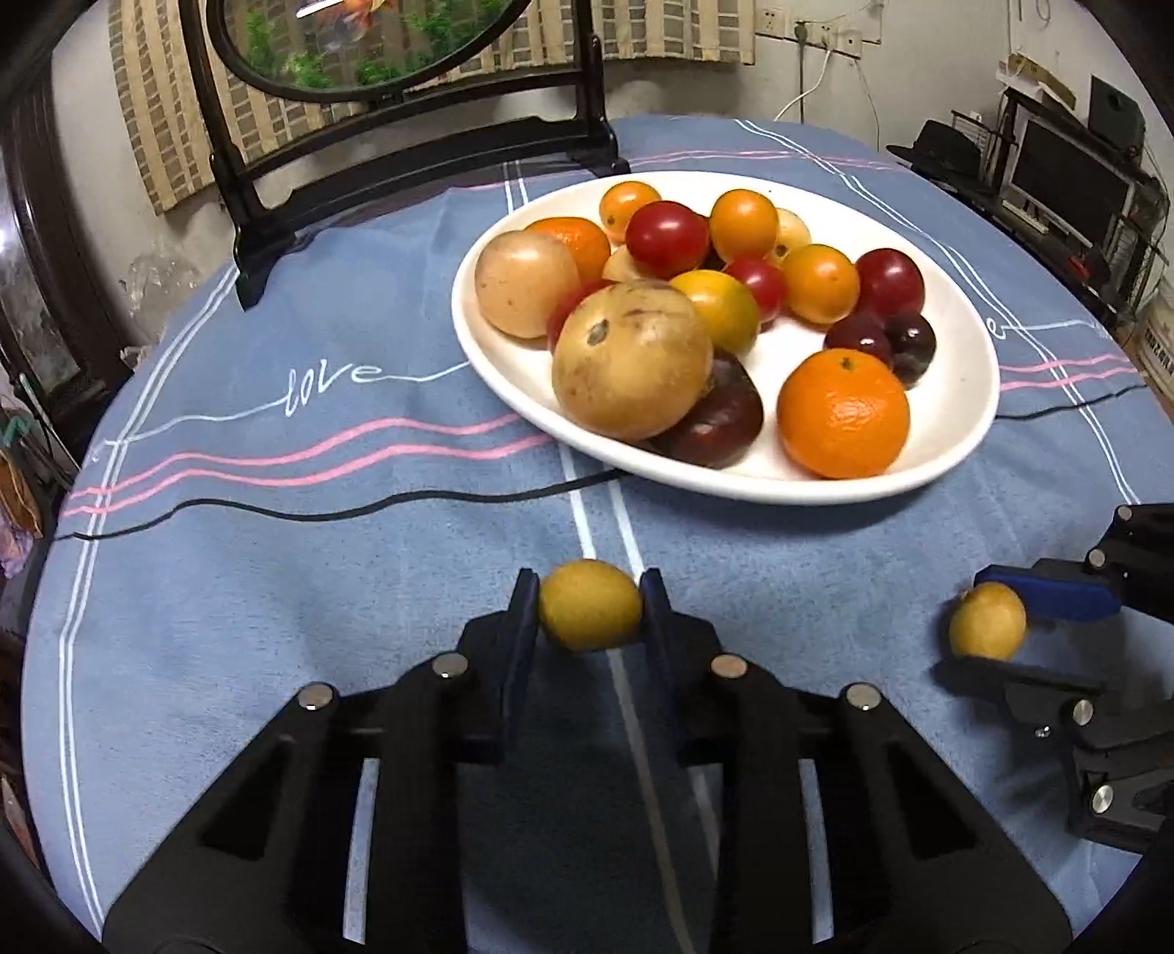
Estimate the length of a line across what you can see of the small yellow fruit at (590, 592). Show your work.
Actual size: about 2.4 cm
Edge pixels: (590, 558), (590, 652)
Size in pixels = 652 - 558 = 94 px
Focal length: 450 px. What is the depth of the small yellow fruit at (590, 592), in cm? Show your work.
Distance = focal length * actual size / size in pixels = 450 * 2.4 / 94 = 11.5 cm
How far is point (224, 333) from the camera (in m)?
0.251
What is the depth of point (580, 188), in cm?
23.8
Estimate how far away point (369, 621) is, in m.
0.123
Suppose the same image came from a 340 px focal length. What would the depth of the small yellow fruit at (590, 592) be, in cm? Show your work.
Distance = focal length * actual size / size in pixels = 340 * 2.4 / 94 = 8.7 cm
